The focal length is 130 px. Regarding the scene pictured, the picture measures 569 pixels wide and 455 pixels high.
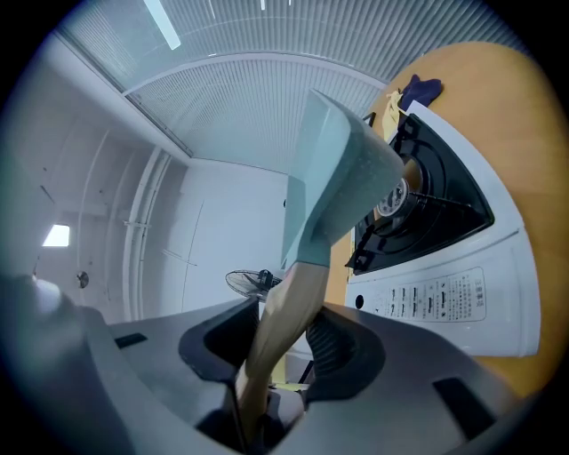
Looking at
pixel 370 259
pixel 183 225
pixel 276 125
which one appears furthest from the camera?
pixel 183 225

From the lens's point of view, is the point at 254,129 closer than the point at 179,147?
Yes

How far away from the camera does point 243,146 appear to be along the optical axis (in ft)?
3.493

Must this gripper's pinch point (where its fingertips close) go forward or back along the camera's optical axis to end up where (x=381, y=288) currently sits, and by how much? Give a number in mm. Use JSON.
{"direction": "forward", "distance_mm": 40}

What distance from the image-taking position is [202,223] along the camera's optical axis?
1598 millimetres

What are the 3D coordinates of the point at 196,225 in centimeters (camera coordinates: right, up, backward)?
(-117.5, 5.9, -160.0)

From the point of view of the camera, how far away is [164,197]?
1.515 m

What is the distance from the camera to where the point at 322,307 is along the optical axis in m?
0.078

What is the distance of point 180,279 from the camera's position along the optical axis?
5.010ft

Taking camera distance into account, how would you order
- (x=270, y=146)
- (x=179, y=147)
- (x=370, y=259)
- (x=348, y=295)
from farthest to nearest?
(x=179, y=147) > (x=270, y=146) > (x=348, y=295) > (x=370, y=259)

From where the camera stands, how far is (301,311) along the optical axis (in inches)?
2.77

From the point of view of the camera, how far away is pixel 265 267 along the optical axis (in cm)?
152.9

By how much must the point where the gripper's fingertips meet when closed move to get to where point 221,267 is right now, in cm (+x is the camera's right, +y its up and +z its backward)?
(-76.6, -42.2, -143.4)

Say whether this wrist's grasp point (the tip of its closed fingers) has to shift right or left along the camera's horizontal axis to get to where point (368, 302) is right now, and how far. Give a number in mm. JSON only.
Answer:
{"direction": "right", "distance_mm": 130}

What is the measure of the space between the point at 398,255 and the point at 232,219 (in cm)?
164.9

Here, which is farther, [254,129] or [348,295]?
[254,129]

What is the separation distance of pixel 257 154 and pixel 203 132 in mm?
532

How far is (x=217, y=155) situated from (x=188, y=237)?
113.3 centimetres

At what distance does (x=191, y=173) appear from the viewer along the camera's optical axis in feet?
5.414

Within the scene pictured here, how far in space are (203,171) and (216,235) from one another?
94.6cm

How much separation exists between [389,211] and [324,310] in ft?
0.617

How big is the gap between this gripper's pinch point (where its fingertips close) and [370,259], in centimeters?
16.7

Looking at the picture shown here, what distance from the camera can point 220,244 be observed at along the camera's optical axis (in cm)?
156.6

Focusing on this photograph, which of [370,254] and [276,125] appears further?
[276,125]

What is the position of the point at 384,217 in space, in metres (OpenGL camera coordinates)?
(0.157, 0.019, -0.182)

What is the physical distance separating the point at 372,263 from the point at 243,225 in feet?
5.018

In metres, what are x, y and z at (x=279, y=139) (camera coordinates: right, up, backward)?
(-0.035, 0.673, -0.895)
